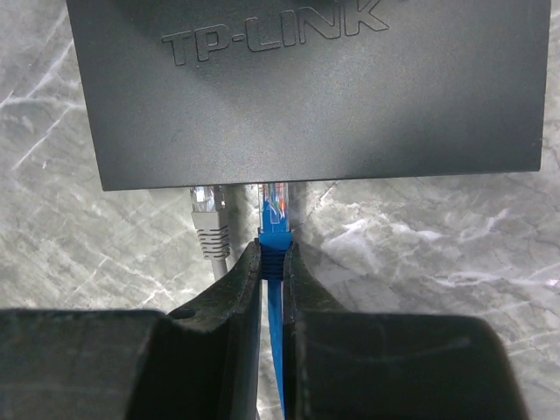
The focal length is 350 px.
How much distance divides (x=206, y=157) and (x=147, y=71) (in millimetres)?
38

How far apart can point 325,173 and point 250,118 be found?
0.104 ft

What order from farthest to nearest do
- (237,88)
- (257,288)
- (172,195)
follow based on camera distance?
(172,195)
(237,88)
(257,288)

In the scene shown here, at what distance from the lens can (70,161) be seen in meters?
0.180

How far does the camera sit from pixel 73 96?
0.170 metres

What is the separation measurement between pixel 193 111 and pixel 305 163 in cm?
4.5

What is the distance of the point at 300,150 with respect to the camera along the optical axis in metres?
0.115

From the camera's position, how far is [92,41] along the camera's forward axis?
128mm

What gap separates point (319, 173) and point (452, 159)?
0.135 ft

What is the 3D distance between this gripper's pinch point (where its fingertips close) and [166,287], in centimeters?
6.8

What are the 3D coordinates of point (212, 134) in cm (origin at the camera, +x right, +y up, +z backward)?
(-2.7, 2.6, -12.3)

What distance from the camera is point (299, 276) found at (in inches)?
3.92

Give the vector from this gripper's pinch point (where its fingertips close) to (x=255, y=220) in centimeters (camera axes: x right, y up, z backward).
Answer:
(-0.9, 1.3, -0.5)

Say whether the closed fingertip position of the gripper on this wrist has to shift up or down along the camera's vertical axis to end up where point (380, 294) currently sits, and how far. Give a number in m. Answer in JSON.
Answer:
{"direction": "down", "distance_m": 0.018}

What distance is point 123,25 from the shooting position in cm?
12.3

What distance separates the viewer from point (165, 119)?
12.7 cm

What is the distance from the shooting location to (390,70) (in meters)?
0.102

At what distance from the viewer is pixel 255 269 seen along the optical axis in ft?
0.350

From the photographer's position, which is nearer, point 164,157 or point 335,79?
point 335,79

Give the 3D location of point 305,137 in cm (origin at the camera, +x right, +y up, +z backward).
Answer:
(0.6, 2.3, -11.4)

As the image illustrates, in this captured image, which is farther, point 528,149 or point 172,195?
point 172,195

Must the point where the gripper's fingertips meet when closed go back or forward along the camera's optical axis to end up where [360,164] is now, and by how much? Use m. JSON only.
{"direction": "back", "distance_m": 0.037}

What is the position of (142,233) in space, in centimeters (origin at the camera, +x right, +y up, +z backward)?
(-7.4, -1.3, -17.6)

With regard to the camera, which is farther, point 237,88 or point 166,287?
point 166,287

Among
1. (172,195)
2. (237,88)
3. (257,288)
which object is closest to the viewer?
(257,288)

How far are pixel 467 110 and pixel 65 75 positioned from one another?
180 mm

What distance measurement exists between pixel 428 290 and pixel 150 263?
0.441 ft
